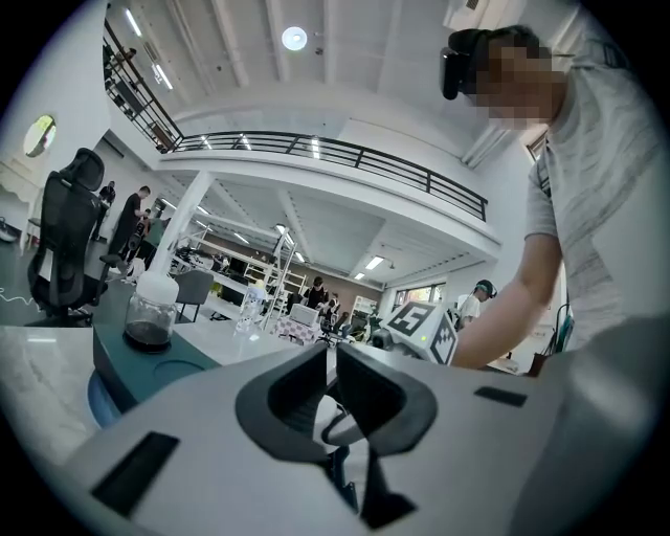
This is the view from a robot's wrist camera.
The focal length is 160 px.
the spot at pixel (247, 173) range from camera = 2.18 m.
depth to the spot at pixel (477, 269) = 2.31 m.
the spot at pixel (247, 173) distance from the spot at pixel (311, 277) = 4.05 m.
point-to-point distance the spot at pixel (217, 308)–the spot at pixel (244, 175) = 2.12 m.
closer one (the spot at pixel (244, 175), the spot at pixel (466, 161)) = The spot at pixel (244, 175).
